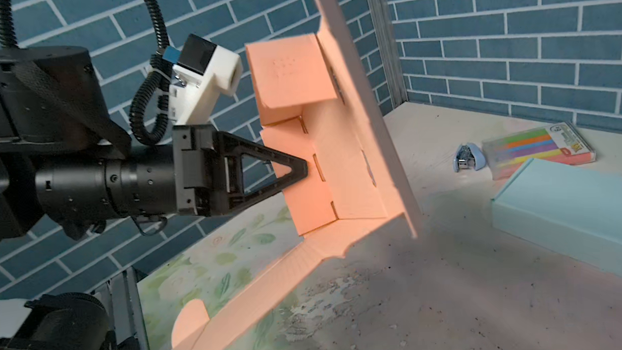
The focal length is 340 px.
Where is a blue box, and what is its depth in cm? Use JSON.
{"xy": [588, 213], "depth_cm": 37.8}
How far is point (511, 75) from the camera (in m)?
0.669
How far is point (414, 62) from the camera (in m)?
0.859
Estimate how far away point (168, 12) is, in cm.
60.0
